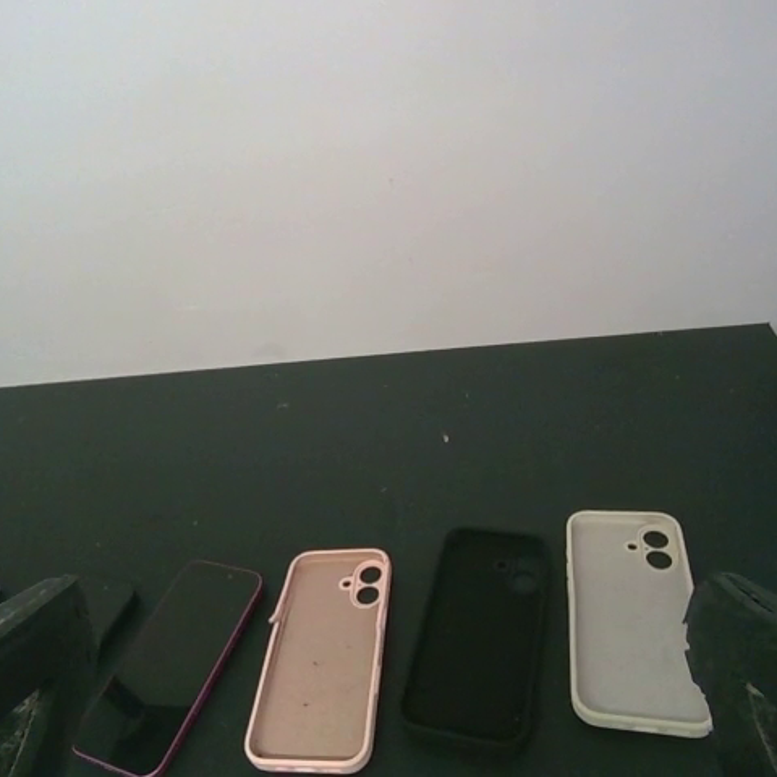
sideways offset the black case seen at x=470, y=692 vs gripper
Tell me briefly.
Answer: Close to 52 millimetres to the right.
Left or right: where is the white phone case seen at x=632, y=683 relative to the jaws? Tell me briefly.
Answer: Right for the white phone case seen at x=632, y=683.
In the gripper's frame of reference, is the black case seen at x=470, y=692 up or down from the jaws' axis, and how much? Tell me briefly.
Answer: Go 254 millimetres down.
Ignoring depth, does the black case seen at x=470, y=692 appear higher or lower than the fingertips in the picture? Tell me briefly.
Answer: In the picture, the black case seen at x=470, y=692 appears lower than the fingertips.
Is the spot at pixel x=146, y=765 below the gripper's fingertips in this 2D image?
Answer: Yes.
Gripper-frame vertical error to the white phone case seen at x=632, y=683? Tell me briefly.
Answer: The white phone case seen at x=632, y=683 is 237 millimetres down.
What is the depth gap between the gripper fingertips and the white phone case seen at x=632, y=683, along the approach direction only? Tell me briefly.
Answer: 182 millimetres in the pointing direction.
